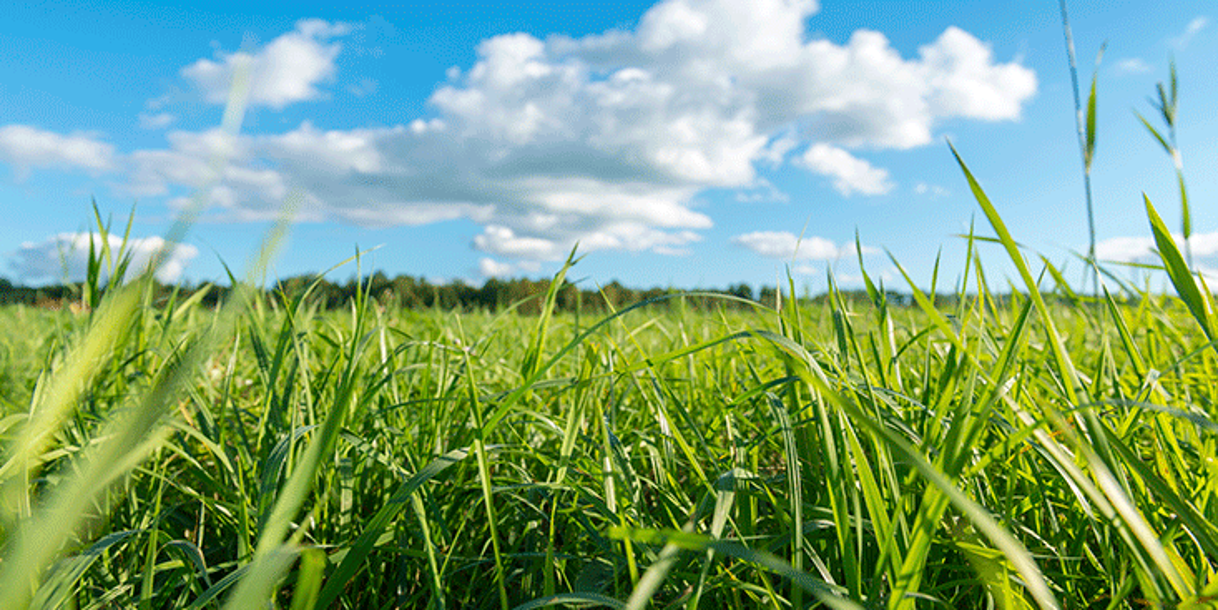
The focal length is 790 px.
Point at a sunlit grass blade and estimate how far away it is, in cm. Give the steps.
Pixel: (1180, 273)
Edge pixels: (1142, 196), (1217, 348)
Size in pixels = √((1217 - 1142)² + (348 - 196)²) = 169 px
Physical size ≈ 10.0 cm
Distance = focal length · physical size / size in pixels = 790 · 10.0 / 169 = 46.7 cm
